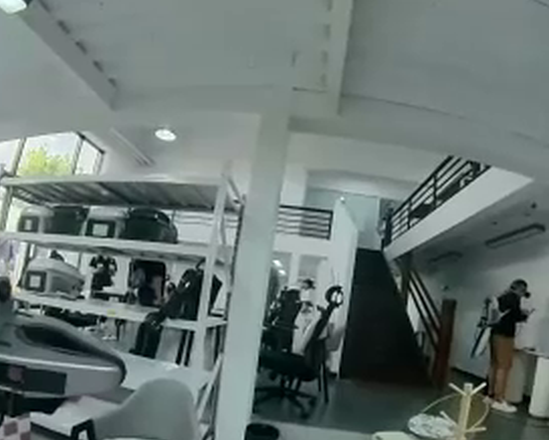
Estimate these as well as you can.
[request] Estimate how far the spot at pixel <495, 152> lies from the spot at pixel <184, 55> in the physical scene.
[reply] 2.51 m
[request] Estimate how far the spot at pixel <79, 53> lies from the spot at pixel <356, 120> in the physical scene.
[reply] 2.15 m
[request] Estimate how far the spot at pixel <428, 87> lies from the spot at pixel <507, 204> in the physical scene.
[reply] 1.83 m
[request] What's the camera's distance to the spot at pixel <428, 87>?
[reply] 2.11 m
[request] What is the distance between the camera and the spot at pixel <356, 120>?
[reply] 2.37 m
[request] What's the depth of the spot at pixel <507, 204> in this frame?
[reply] 2.94 m
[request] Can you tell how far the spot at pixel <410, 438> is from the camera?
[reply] 1.55 m
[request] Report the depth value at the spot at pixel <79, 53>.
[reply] 2.08 m
